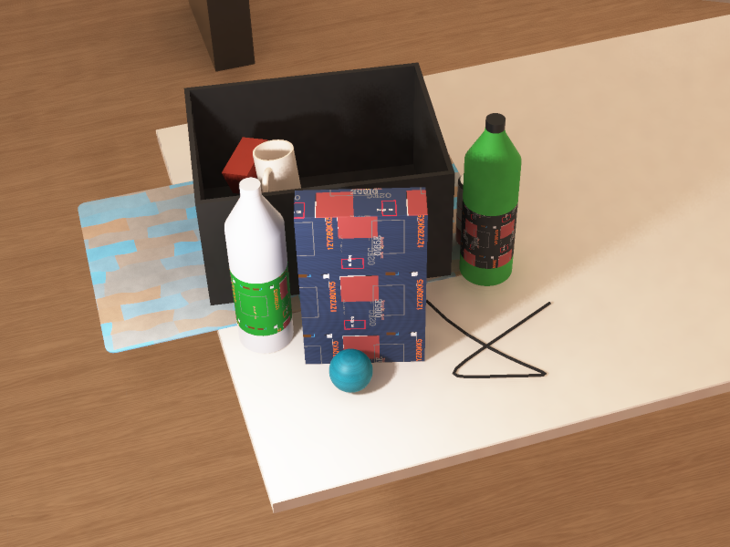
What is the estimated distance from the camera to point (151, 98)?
384.0 centimetres

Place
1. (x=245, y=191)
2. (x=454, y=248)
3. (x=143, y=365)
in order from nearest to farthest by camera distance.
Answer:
(x=245, y=191), (x=454, y=248), (x=143, y=365)

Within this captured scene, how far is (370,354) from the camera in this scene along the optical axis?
194.3 cm

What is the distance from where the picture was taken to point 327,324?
189.3cm

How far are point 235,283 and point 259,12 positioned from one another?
245.2 cm

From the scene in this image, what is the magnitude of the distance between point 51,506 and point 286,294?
3.730 feet

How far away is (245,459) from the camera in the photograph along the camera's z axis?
2853 millimetres

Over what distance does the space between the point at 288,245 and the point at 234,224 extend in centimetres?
18.7

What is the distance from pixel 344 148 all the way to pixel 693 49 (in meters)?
0.80

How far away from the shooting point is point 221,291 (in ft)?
6.66

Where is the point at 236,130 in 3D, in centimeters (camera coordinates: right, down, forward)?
(-22.2, -24.7, 217.6)

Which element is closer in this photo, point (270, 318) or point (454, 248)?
point (270, 318)

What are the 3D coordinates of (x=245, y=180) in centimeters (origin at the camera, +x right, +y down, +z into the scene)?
(-17.1, -13.3, 179.3)

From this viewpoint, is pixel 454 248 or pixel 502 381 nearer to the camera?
pixel 502 381

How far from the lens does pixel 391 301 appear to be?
6.106ft

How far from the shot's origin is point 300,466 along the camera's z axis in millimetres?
1818

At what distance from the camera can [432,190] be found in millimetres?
1953
